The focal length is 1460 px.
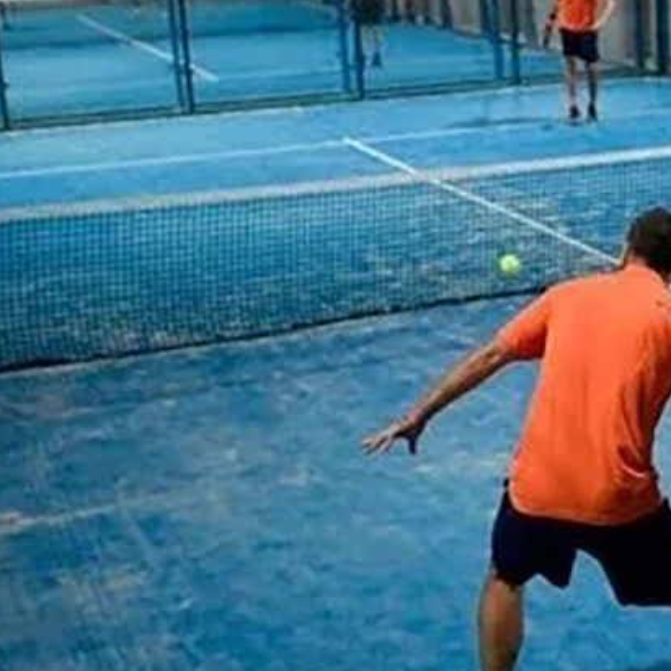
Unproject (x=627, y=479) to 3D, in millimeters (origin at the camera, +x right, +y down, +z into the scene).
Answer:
(798, 392, 4106)

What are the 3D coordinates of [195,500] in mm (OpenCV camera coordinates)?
(-630, 739, 6556)

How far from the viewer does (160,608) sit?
18.3 ft

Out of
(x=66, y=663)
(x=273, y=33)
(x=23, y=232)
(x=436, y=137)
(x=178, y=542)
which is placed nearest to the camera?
(x=66, y=663)

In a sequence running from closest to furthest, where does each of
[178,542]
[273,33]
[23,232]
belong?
[178,542] → [23,232] → [273,33]

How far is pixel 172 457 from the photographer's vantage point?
7063mm

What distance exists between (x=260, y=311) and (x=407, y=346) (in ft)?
3.89

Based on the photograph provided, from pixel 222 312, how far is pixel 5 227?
9.41 ft

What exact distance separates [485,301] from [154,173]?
5442 millimetres

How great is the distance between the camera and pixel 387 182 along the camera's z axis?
8904 millimetres

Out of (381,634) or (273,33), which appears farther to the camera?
(273,33)

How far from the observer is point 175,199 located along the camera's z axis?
9023 mm

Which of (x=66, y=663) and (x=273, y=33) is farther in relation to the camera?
(x=273, y=33)

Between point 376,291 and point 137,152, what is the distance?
246 inches

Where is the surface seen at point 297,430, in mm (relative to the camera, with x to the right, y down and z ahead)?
(-191, 474, 7368)

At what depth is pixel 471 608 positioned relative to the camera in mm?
5513

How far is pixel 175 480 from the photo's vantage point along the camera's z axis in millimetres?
6784

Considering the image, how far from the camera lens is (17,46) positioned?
27155 millimetres

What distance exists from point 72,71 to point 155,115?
19.7 feet

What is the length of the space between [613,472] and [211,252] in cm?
698

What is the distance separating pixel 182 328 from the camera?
9015 mm

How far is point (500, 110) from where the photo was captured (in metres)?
17.0

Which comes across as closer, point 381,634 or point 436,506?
point 381,634
